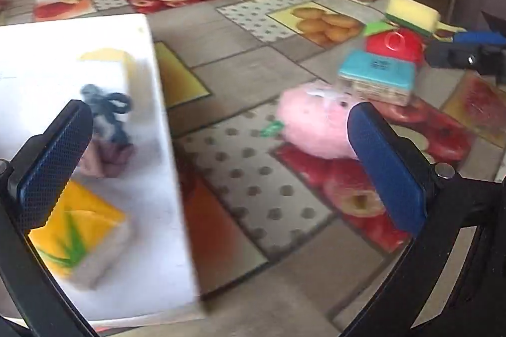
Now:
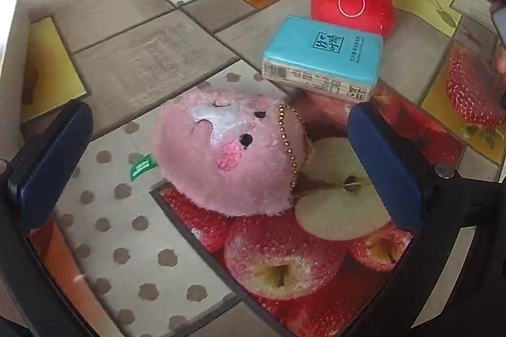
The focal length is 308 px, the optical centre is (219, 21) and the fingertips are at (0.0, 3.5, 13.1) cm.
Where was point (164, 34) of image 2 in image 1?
[261, 60]
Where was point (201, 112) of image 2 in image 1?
[313, 91]
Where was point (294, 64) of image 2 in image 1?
[358, 77]
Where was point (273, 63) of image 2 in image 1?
[344, 77]
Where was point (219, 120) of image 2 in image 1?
[326, 94]
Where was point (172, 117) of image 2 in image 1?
[289, 97]
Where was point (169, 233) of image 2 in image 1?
[286, 175]
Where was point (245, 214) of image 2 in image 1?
[340, 157]
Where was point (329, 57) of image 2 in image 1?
[381, 73]
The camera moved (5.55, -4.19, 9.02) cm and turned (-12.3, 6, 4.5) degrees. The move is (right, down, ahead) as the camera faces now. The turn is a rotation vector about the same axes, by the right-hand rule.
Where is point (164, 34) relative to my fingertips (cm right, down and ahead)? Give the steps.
In image 1: (261, 60)
Lens distortion: small
With the camera's turn undone = (261, 60) rotated by (12.3, -6, -4.5) degrees = (229, -9)
Parallax in x = 229 - 164 = 65 px
Pixels from centre = 229 - 219 = 10 px
Depth = (focal length * move right - pixels from centre * move ahead) / parallax = (308 * 5.55 - 10 * 9.02) / 65 = (1709.4 - 90.2) / 65 = 1619.2 / 65 = 24.9 cm
Right of the camera = (x - centre x) * depth / focal length = (164 - 219) * 24.9 / 308 = -4.4 cm
Down from the camera = (y - centre y) * depth / focal length = (34 - 21) * 24.9 / 308 = 1.1 cm
From the fingertips = (right, down, depth) - fingertips = (-4.4, 1.1, 24.9) - (0.0, 3.5, 13.1) = (-4.4, -2.4, 11.8) cm
Is that point where the fingertips would close? no
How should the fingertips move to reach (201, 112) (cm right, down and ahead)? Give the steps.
In image 1: (313, 91)
Lens distortion: small
With the camera's turn undone = (313, 91) rotated by (12.3, -6, -4.5) degrees = (279, 17)
Parallax in y = 17 - 112 = -95 px
Pixels from centre = 17 - 21 = -4 px
Depth = (focal length * move down - pixels from centre * move ahead) / parallax = (308 * (-4.19) - (-4) * 9.02) / (-95) = (-1290.52 - (-36.08)) / (-95) = -1254.44 / (-95) = 13.2 cm
Right of the camera = (x - centre x) * depth / focal length = (201 - 219) * 13.2 / 308 = -0.8 cm
Down from the camera = (y - centre y) * depth / focal length = (112 - 21) * 13.2 / 308 = 3.9 cm
From the fingertips = (right, down, depth) - fingertips = (-0.8, 3.9, 13.2) - (0.0, 3.5, 13.1) = (-0.8, 0.4, 0.1) cm
Is that point where the fingertips would close? yes
